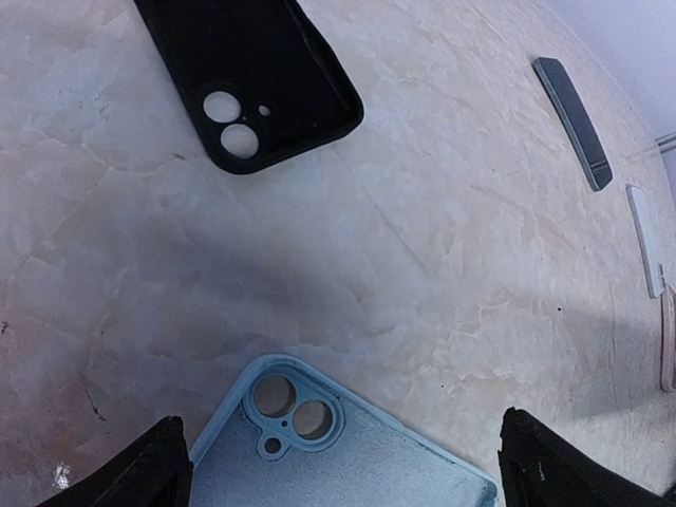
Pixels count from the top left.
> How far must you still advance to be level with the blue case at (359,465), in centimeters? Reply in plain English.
In the pointing direction, the distance still to close between the jaws and the blue case at (359,465) is 2.3 cm.
